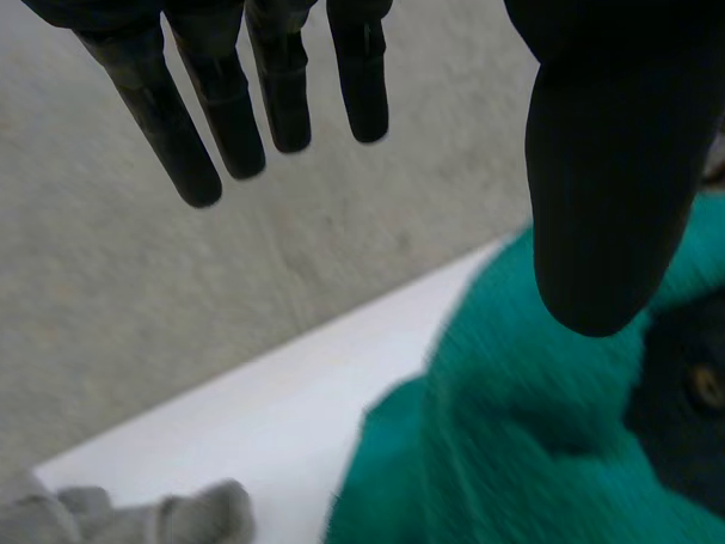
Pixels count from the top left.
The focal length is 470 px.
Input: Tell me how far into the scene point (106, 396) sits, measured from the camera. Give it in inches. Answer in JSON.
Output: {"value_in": 24.6}
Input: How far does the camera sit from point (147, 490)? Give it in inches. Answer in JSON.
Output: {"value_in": 17.3}
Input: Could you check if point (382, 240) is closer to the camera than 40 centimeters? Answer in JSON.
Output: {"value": false}
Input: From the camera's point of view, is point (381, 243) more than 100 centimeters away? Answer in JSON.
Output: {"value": false}
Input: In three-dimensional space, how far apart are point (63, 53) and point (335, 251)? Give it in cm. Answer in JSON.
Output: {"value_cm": 43.9}
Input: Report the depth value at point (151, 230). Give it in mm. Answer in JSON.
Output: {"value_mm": 632}
